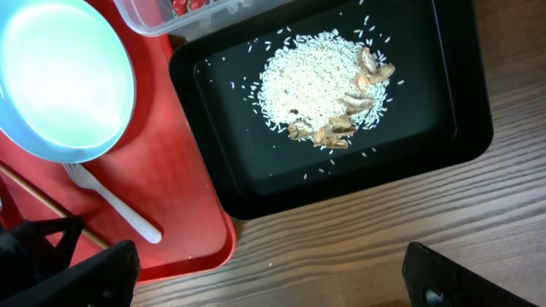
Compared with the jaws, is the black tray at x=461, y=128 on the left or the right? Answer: The black tray at x=461, y=128? right.
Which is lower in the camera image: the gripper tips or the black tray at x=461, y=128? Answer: The gripper tips are lower in the camera image.
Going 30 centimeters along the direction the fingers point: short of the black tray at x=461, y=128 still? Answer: No
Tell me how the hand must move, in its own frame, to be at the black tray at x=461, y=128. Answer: The gripper should go 19.3 centimeters to the right, 2.2 centimeters down and 19.5 centimeters forward.
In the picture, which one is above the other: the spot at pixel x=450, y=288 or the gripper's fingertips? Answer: The gripper's fingertips appear above the spot at pixel x=450, y=288 in the picture.
